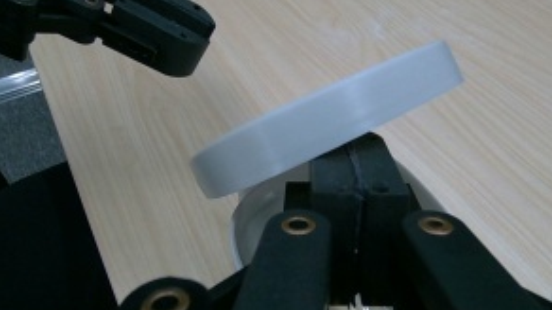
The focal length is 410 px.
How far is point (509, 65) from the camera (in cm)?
35.4
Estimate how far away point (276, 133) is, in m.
0.09
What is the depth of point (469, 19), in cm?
39.3
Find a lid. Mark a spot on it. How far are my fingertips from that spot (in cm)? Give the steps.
Where the fingertips would meet: pixel (339, 157), depth ≈ 11.2 cm
Lid: pixel (329, 118), depth ≈ 9.1 cm
Forward = object depth − fingertip depth = 9.1 − 11.2 = -2.1 cm
Right of the fingertips ≈ -0.4 cm
Down from the fingertips ≈ -1.0 cm
Total distance = √(forward² + right² + down²) = √((-2.1)² + (-0.4)² + (-1.0)²) = 2.4 cm
